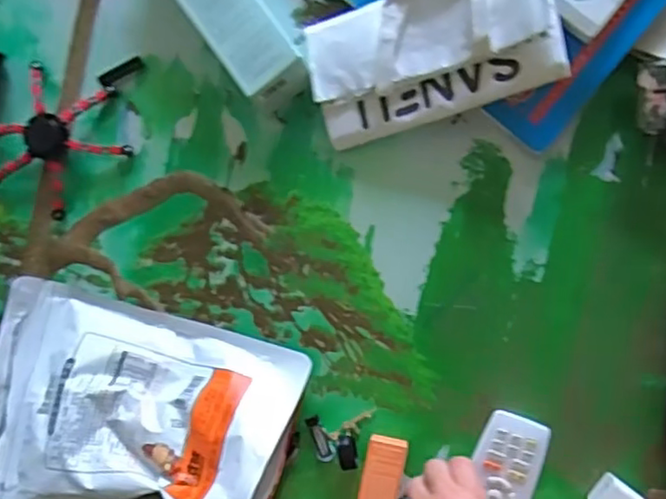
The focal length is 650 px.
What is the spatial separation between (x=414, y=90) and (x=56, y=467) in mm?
383

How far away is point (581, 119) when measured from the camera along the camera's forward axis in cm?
50.9

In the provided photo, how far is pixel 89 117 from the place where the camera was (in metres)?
0.56

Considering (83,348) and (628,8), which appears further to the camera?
(83,348)

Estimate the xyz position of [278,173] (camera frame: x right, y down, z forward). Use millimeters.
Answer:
(-41, -58, 542)

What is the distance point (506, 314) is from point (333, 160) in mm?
185

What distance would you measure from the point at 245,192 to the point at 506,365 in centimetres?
25.1

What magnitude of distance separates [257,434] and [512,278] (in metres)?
0.23

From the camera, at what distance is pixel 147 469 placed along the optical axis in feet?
1.58

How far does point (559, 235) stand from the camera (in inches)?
19.75

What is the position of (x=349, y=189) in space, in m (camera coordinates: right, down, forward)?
(0.016, -0.046, 0.533)

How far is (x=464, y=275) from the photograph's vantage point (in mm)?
511

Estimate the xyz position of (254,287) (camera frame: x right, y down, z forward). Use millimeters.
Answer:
(-61, 33, 534)

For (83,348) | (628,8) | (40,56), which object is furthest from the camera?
(40,56)

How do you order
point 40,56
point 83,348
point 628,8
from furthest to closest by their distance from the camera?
point 40,56, point 83,348, point 628,8

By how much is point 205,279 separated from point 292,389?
121 millimetres

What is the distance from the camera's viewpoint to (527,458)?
45.8 cm

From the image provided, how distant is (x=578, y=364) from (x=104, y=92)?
0.44 meters

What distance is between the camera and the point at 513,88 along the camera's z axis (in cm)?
47.2

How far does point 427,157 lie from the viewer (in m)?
0.52

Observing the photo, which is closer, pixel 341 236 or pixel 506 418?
pixel 506 418

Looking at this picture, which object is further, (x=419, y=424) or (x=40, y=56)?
(x=40, y=56)

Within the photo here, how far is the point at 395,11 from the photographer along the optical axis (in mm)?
495
